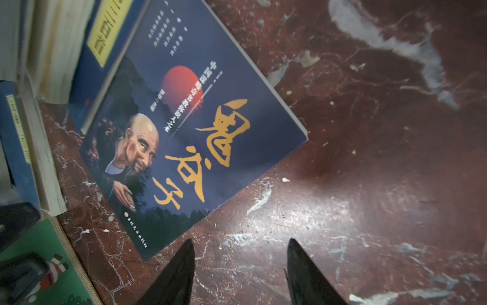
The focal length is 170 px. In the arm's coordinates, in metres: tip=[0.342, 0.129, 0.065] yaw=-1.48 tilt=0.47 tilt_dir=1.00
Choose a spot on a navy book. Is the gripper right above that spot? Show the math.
Navy book: pixel (193, 126)
Where the gripper would land: (263, 204)
Gap right in the picture: about -0.052 m
Gap up in the picture: about 0.059 m
Picture right, in the arm's axes = (cos(yaw), sin(yaw)) = (cos(-1.48), sin(-1.48)) = (0.091, -0.996)
Picture up, in the arm's axes = (-sin(yaw), cos(yaw)) = (0.996, 0.091)
Move = gap right * picture right + gap up * picture up = -0.052 * (0.091, -0.996) + 0.059 * (0.996, 0.091) = (0.054, 0.057) m
New position = tip + move = (0.342, 0.129) + (0.054, 0.057) = (0.396, 0.186) m
Distance to move = sqrt(0.054^2 + 0.057^2) = 0.079 m
Lined up (within 0.02 m)? 0.079 >= 0.02, so no
